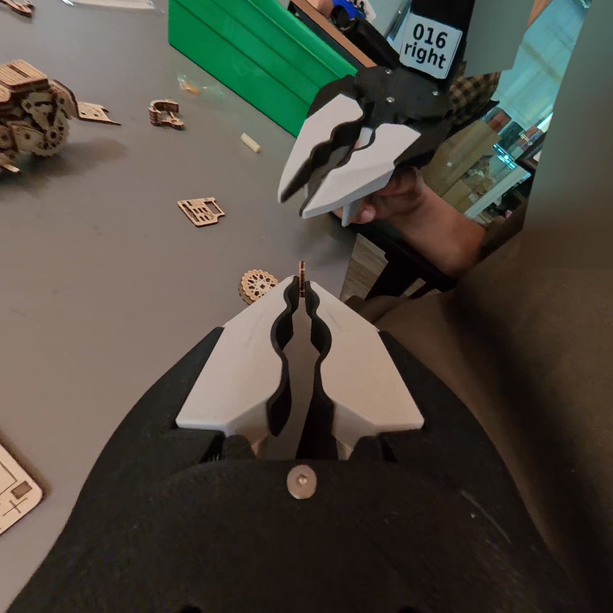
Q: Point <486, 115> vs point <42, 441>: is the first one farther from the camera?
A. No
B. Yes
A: B. Yes
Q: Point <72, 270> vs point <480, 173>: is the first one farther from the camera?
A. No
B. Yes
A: A. No
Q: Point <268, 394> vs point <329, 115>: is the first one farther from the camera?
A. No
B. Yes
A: A. No
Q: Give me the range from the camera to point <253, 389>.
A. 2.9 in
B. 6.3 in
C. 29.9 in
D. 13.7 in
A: A. 2.9 in
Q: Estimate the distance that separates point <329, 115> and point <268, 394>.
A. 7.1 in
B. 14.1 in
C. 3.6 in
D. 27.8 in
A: A. 7.1 in
